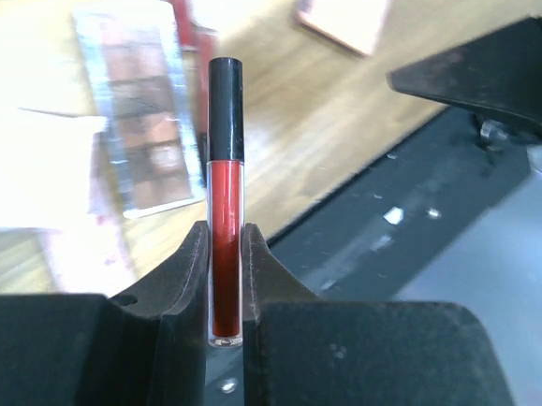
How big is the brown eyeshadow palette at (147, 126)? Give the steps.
Real span ≈ 13.0 cm
Opposite edges: (120, 0), (166, 209)
Apparent span = sqrt((166 - 120)^2 + (209 - 0)^2) = 214 px
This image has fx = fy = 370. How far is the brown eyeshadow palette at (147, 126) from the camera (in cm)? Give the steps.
Depth = focal length * real span / apparent span = 370 * 13.0 / 214 = 22.5 cm
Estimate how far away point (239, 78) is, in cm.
13.2
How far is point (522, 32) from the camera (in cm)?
18.5
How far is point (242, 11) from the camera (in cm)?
24.9
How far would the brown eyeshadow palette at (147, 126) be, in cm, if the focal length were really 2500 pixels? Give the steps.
Depth = focal length * real span / apparent span = 2500 * 13.0 / 214 = 151.9 cm
